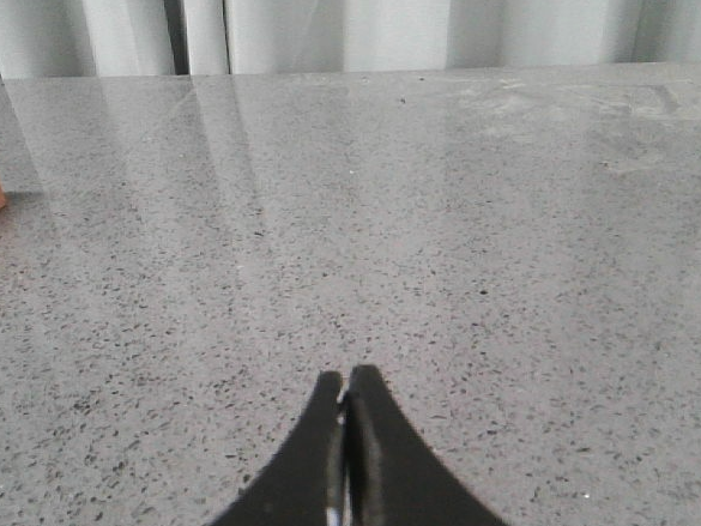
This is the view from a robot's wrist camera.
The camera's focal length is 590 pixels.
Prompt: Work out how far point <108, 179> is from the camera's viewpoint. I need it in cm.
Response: About 39.6 centimeters.

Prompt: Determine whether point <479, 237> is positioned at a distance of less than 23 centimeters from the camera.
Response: No.

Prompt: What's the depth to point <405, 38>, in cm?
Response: About 61.1 centimeters.

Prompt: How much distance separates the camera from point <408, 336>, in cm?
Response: About 24.2 centimeters.

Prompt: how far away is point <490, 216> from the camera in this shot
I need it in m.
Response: About 0.331 meters.

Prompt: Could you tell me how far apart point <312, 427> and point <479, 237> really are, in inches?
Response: About 9.3 inches.

